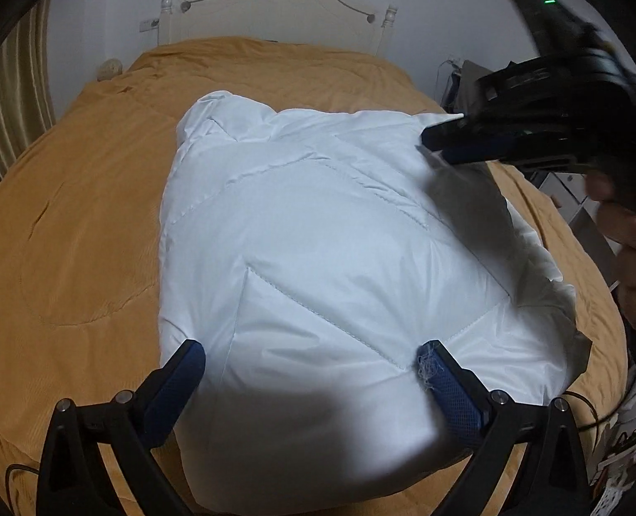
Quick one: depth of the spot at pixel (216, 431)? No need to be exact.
9 cm
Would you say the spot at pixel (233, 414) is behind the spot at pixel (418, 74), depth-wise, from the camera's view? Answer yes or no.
no
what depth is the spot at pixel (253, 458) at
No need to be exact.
8 cm
